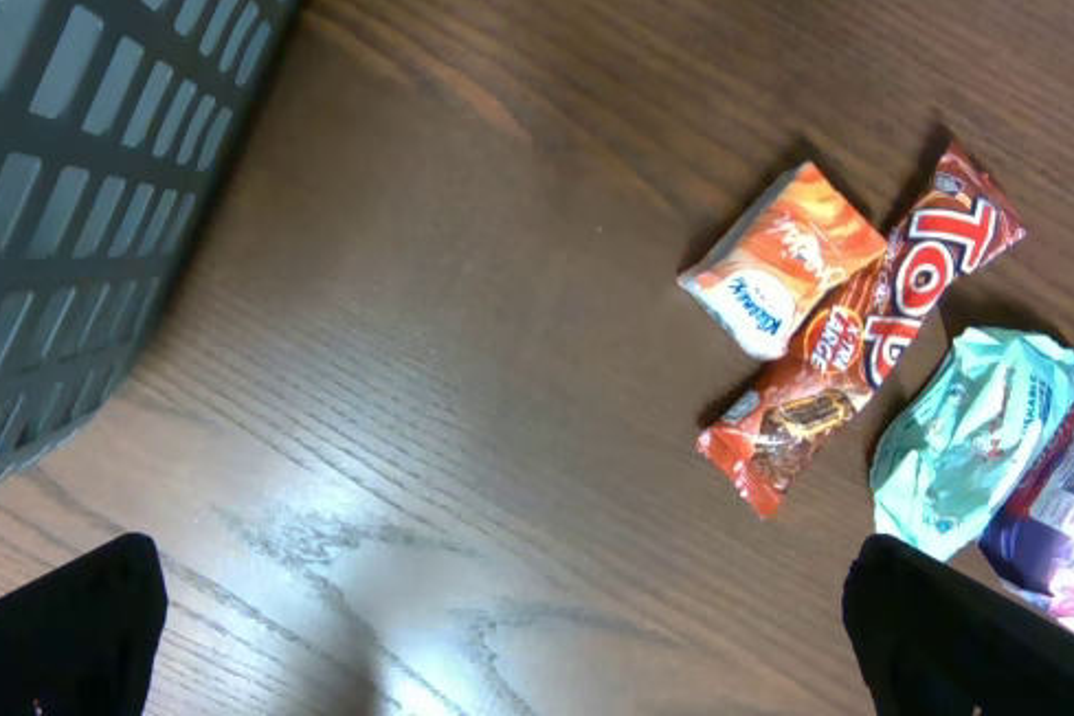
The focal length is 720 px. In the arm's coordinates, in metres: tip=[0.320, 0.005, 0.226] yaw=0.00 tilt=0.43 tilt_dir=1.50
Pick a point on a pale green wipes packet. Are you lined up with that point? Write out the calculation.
Pale green wipes packet: pixel (963, 442)
Where the gripper would land: (480, 380)
Error right in the picture ≈ 0.207 m
Error up in the picture ≈ -0.022 m
Picture right, in the arm's axes = (cos(yaw), sin(yaw)) = (cos(0.00), sin(0.00)) = (1.000, 0.000)
Picture up, in the arm's axes = (-sin(yaw), cos(yaw)) = (0.000, 1.000)
Move = error right * picture right + error up * picture up = 0.207 * (1.000, 0.000) + (-0.022) * (0.000, 1.000) = (0.207, -0.022) m
New position = tip + move = (0.320, 0.005) + (0.207, -0.022) = (0.527, -0.017) m
Length of the move = sqrt(0.207^2 + (-0.022)^2) = 0.208 m
Lined up (within 0.02 m)? 0.208 >= 0.02, so no
